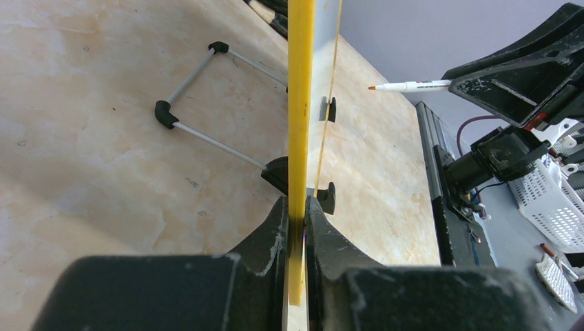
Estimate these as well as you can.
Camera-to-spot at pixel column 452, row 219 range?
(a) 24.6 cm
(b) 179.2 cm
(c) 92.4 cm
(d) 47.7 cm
(d)
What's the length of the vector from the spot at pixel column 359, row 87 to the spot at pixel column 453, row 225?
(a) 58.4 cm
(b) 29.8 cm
(b)
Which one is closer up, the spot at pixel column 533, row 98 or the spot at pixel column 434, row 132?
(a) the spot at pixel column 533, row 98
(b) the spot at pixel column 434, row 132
(a)
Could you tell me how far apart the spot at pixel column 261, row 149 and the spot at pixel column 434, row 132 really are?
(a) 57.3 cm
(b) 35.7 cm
(a)
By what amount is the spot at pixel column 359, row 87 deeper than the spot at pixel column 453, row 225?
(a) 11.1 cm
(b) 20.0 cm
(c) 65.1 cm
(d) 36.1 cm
(a)
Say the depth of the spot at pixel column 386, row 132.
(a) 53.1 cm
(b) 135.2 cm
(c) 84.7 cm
(a)
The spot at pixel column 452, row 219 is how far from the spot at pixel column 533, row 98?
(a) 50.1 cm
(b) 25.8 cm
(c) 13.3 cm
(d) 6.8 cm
(b)
